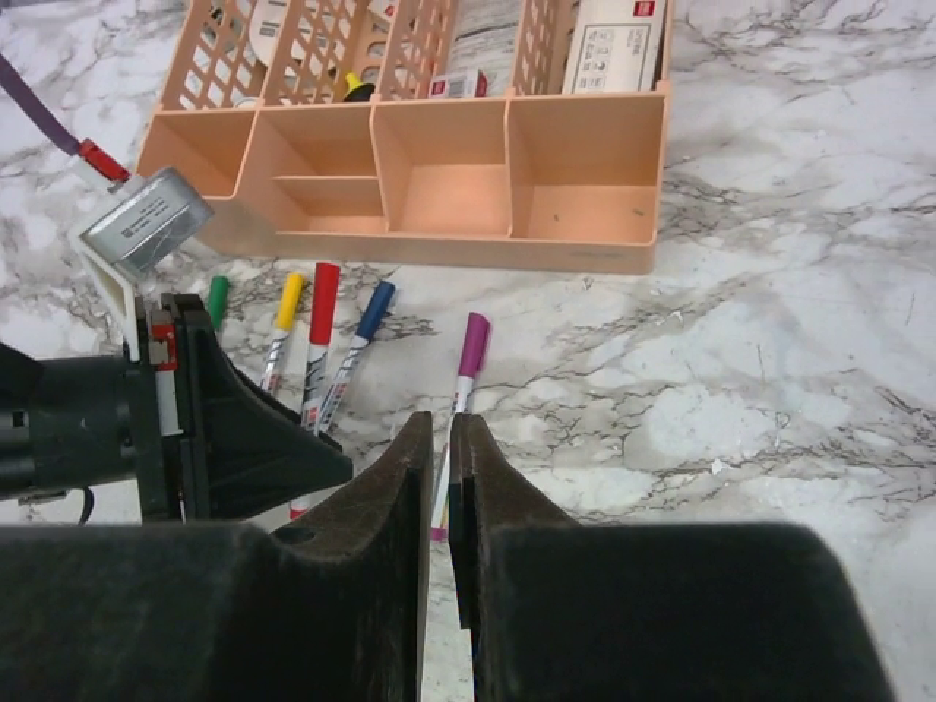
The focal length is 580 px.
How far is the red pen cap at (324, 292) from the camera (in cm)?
29.0
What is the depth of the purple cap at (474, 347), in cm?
36.8
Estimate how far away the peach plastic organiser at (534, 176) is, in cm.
37.0
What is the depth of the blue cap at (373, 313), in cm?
38.7
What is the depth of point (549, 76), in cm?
40.2
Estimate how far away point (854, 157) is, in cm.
34.2
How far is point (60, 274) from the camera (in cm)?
48.4
